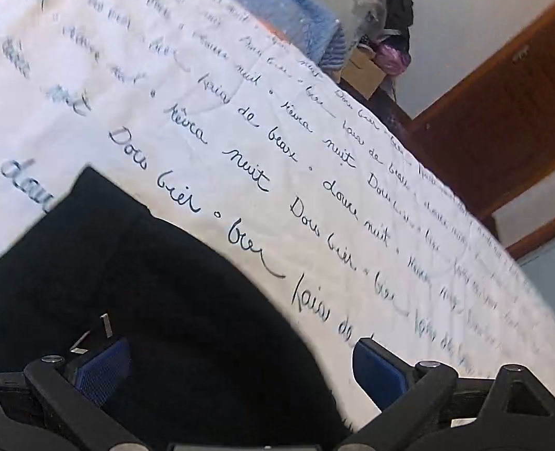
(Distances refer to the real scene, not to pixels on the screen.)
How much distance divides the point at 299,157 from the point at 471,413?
1.014 ft

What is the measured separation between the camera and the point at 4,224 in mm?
172

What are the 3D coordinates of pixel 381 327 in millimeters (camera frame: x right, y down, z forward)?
(91, 86, 318)

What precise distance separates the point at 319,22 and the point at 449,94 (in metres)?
1.74

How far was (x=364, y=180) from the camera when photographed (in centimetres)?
42.7

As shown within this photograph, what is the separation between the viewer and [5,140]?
192 mm

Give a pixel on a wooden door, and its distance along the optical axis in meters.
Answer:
(551, 73), 1.777 meters

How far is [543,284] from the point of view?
3.935ft

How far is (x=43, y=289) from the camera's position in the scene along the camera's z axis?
164 mm

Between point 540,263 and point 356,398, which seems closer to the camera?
point 356,398

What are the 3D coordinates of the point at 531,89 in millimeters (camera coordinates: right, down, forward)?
(1556, -842, 1886)

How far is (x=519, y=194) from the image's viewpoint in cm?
235.7

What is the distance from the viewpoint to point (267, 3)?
2.218 feet

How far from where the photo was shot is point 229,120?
1.096ft

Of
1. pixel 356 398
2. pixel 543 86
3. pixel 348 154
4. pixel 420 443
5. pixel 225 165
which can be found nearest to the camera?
pixel 420 443

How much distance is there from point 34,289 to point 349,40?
177.5 centimetres

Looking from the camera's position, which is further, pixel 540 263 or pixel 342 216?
pixel 540 263

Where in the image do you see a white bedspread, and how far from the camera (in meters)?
(92, 56), 0.272 meters

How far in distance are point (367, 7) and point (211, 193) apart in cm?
167.8
